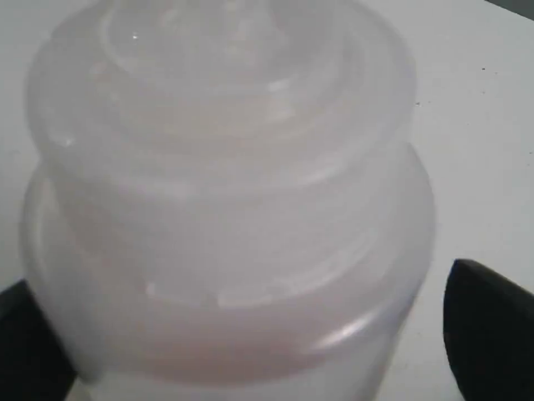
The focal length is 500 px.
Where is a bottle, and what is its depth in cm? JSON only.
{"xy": [229, 195], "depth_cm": 26.7}
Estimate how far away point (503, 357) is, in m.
0.095
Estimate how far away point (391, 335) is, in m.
0.226
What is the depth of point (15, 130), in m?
0.314
